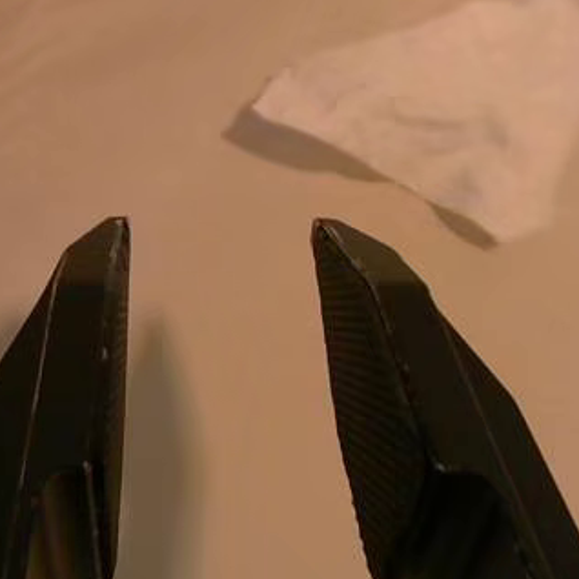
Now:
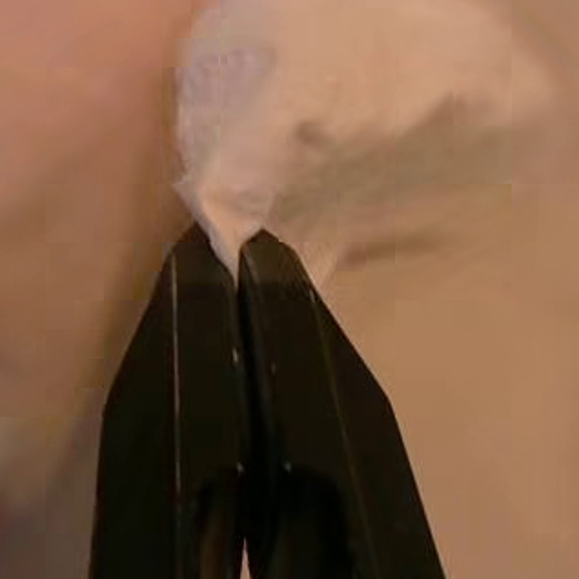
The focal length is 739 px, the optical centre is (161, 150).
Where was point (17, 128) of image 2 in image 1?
out of view
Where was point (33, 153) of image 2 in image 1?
out of view
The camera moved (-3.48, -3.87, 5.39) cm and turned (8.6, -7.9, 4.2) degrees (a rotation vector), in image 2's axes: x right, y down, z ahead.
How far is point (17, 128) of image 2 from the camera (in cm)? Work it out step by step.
In image 1: out of view, so can't triangulate
Depth by eye ≈ 13.5 cm
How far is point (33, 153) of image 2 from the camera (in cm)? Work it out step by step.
In image 1: out of view, so can't triangulate
Depth by eye ≈ 13.5 cm
